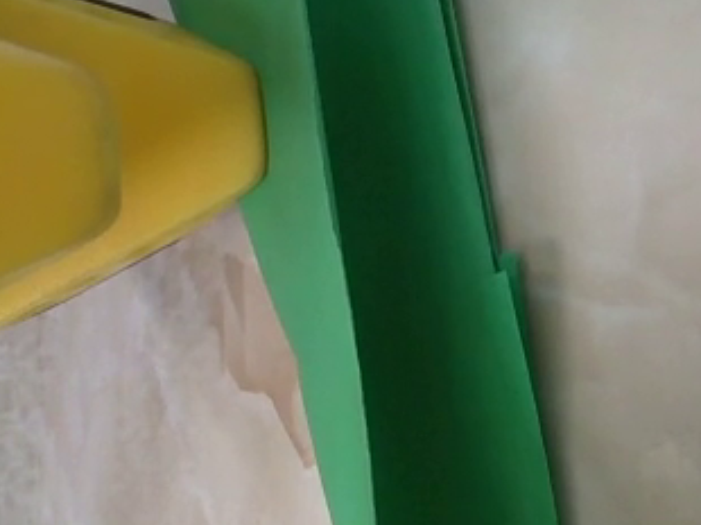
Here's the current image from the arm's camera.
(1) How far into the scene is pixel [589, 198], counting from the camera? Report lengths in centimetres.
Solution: 9 cm.
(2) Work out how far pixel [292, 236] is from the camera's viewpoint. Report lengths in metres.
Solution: 0.11 m.
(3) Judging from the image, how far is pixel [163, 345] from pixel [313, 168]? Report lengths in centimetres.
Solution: 10 cm.
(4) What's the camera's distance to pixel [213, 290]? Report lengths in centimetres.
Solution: 17 cm.
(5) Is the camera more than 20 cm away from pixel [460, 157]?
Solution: No.
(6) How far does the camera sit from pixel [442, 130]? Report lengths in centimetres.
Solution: 10 cm.
